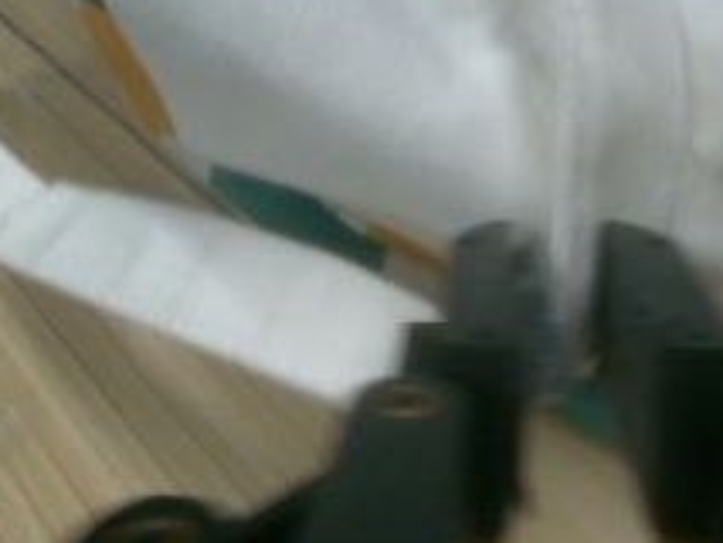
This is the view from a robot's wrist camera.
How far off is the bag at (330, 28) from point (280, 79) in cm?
About 1.3 centimetres.
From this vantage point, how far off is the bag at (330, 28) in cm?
I'd estimate 12.2 centimetres.
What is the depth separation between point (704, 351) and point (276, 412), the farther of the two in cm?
Point (276, 412) is 14.4 centimetres farther back.
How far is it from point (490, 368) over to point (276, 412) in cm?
14.4 centimetres
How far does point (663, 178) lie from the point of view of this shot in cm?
It's 11.4 centimetres away.
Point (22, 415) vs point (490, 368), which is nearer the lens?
Point (490, 368), it seems.
